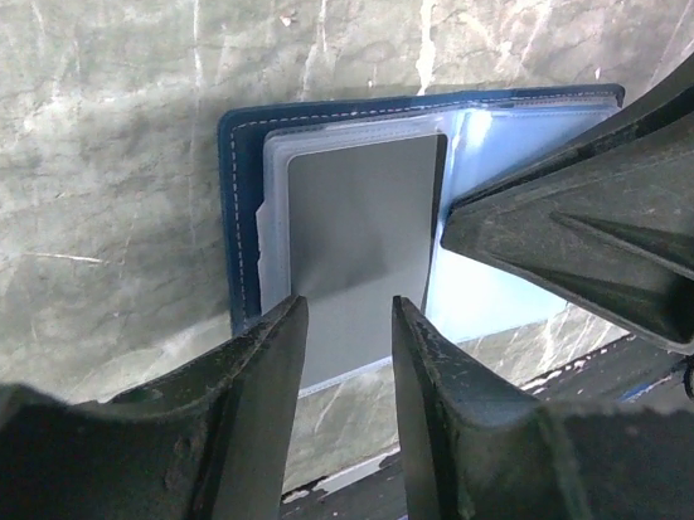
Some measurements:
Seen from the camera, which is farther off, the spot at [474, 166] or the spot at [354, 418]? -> the spot at [354, 418]
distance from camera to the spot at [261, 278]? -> 154 mm
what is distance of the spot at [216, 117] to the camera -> 127 mm
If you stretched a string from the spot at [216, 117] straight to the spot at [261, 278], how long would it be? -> 51 mm
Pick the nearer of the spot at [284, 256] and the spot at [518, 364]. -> the spot at [284, 256]
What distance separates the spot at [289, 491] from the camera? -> 75 mm
